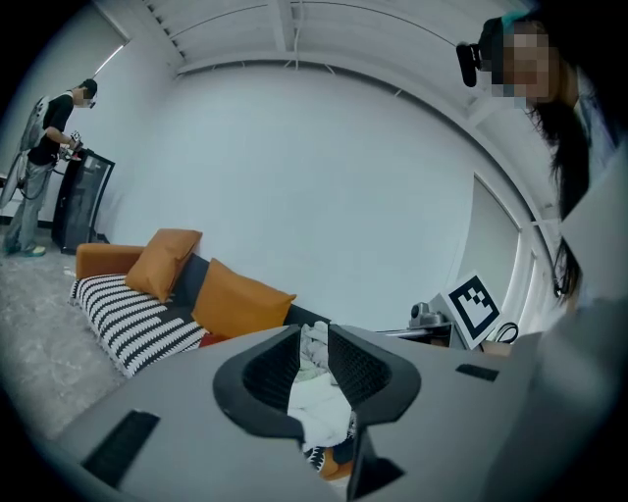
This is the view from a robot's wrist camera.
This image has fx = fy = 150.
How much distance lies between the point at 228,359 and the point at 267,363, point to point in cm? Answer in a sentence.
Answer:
Measured point to point, the point at 228,359 and the point at 267,363 are 2.3 cm apart.
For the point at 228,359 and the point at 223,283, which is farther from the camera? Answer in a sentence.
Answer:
Of the point at 228,359 and the point at 223,283, the more remote from the camera is the point at 223,283.
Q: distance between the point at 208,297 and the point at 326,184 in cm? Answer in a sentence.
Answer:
Taking depth into account, the point at 208,297 and the point at 326,184 are 93.7 cm apart.
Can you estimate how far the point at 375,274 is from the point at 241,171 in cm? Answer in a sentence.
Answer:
In the real scene, the point at 241,171 and the point at 375,274 are separated by 112.9 cm, point to point.
